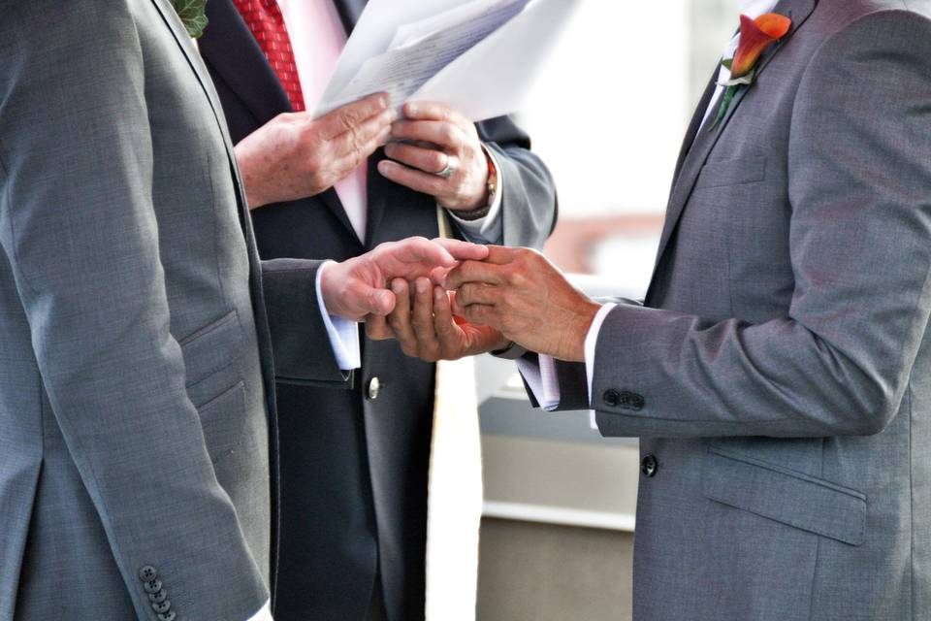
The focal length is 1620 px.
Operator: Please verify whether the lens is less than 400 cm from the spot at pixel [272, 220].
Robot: yep
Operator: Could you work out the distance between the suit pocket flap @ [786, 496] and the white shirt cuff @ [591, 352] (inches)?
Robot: 8.6
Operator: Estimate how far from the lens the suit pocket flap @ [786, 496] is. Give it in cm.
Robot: 146.1
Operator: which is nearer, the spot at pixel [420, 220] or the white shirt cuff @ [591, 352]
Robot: white shirt cuff @ [591, 352]
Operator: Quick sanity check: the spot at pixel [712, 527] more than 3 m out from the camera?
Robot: nope
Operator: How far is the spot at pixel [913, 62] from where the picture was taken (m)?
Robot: 1.380
